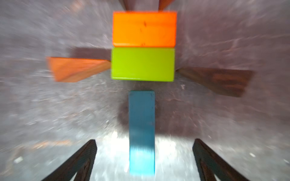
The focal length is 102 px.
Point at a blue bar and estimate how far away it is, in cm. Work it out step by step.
Location: (142, 125)
Edge pixels: (129, 133), (154, 133)
Apparent span = 154 − 129 = 25 px
Real span ≈ 2.9 cm
Distance from the camera = focal length × real span / apparent span = 102 × 2.9 / 25 = 11.8 cm
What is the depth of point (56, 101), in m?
0.14
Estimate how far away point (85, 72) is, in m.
0.11
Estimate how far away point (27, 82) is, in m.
0.14
